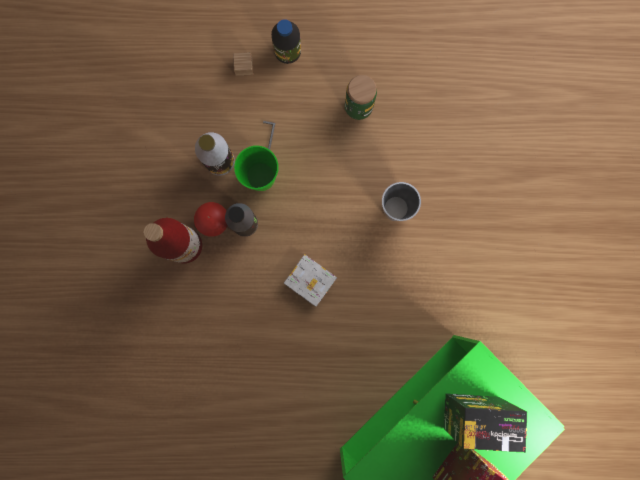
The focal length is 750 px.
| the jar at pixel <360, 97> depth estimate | 4.8 ft. |
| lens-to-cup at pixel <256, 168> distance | 5.2 ft. |
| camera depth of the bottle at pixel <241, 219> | 4.6 ft. |
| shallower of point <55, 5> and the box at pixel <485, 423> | The box at pixel <485, 423>. |
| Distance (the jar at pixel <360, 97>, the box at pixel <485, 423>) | 2.2 ft. |
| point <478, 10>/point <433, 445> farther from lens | Point <478, 10>. |
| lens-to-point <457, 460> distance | 4.0 ft. |
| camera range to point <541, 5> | 5.3 ft. |
